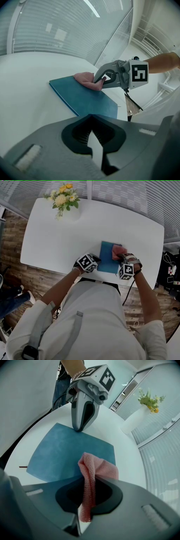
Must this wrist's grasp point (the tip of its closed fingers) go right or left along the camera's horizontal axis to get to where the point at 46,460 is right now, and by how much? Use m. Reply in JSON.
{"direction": "left", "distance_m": 0.080}

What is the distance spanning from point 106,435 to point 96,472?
0.17m

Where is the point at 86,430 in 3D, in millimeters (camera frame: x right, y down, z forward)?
(-12, -69, 180)

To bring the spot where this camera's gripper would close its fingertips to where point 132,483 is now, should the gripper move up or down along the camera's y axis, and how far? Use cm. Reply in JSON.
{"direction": "down", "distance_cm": 8.5}

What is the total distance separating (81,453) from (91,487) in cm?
7.5

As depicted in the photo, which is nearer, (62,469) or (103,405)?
(62,469)

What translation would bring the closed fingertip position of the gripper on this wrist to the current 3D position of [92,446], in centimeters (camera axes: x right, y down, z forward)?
(1.5, -5.9, 4.1)

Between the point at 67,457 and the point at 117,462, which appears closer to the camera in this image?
the point at 67,457

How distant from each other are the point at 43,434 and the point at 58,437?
46 millimetres

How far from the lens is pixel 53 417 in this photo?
14.9 cm

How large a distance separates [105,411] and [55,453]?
20.17 inches

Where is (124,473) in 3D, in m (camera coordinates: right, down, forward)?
(0.126, 0.087, 0.164)

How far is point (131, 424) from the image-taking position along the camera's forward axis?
0.920 ft

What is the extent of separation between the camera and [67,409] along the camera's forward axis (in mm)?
203

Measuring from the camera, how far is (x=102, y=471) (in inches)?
4.36

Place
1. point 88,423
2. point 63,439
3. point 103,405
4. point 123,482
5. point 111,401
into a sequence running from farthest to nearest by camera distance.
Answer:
point 111,401 → point 103,405 → point 88,423 → point 63,439 → point 123,482

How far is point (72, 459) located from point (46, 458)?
0.174ft

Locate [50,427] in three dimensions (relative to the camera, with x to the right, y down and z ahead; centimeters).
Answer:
(-12.0, -6.9, 12.9)

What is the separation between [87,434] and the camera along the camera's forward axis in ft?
0.54

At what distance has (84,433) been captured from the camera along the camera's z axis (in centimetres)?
16.1

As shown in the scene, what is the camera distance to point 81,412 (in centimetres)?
11.4

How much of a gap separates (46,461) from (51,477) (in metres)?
0.03

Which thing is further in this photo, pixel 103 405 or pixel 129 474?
pixel 103 405

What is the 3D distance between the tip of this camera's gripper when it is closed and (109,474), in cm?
5.2

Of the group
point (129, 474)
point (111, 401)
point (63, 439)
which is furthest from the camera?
point (111, 401)

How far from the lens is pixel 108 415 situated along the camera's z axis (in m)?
0.38

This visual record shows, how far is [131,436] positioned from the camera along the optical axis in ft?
1.31
